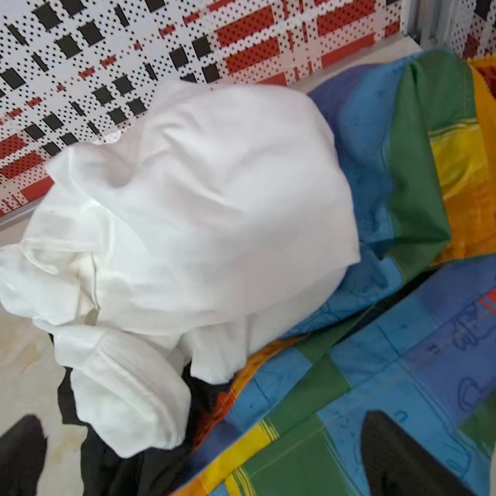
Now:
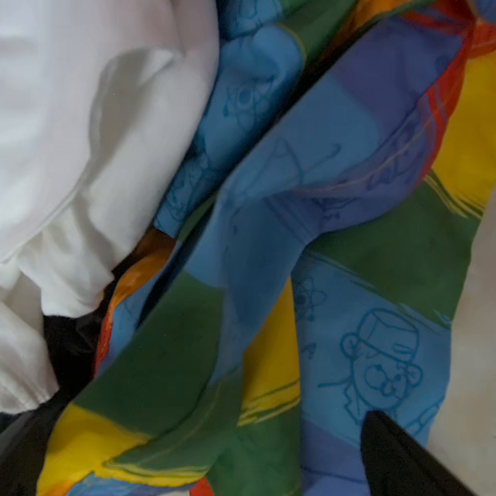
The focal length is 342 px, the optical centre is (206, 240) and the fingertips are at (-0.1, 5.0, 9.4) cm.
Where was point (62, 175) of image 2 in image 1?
[254, 296]
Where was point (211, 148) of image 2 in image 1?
[336, 310]
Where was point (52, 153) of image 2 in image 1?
[249, 281]
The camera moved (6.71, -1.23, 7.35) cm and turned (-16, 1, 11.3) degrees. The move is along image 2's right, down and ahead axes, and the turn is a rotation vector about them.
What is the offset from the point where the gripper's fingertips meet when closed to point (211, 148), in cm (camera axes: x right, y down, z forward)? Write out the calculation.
Same point in image 1: (336, 310)
Lens distortion: small
With the camera's turn undone = (336, 310) rotated by (16, -1, -11.3) degrees = (330, 188)
Shift in x = 330 - 211 = 119 px
Pixels from centre = 330 - 206 = 124 px
Depth = (focal length * move right - pixels from centre * move ahead) / shift = (342 * 6.71 - 124 * 7.35) / 119 = (2294.82 - 911.4) / 119 = 1383.42 / 119 = 11.6 cm
Right of the camera ≈ 0.2 cm
Down from the camera ≈ -2.9 cm
From the fingertips = (right, down, depth) - fingertips = (0.2, -2.9, 11.6) - (-0.1, 5.0, 9.4) = (0.3, -7.9, 2.2) cm
Would the fingertips close on that exact spot? no
